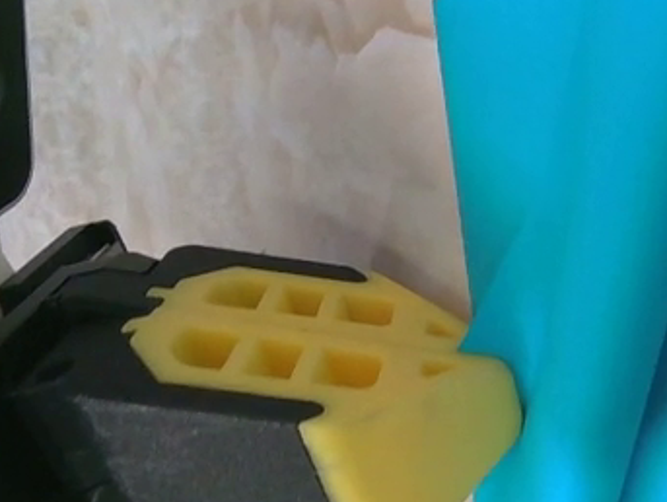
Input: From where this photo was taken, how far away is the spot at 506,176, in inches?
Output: 4.7 in
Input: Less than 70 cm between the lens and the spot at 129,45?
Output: yes
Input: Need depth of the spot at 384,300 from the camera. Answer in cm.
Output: 14.1 cm
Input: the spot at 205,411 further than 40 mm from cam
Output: yes
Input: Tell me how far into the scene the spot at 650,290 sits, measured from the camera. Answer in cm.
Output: 9.3 cm
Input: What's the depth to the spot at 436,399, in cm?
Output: 11.3 cm
